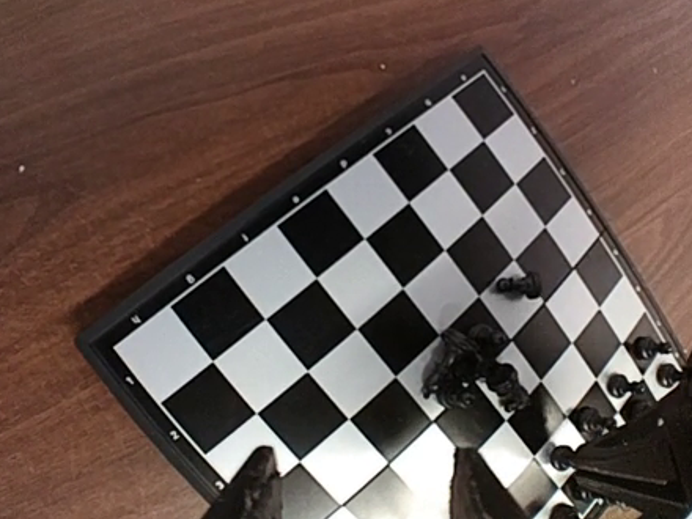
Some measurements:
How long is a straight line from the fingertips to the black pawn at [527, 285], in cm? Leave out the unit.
21
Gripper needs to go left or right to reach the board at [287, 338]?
left
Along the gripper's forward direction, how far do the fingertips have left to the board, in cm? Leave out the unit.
13
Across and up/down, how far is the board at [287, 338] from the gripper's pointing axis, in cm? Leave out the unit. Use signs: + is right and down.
-4, 7
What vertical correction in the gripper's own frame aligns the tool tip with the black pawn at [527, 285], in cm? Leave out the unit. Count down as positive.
8
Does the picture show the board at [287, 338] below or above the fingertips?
above
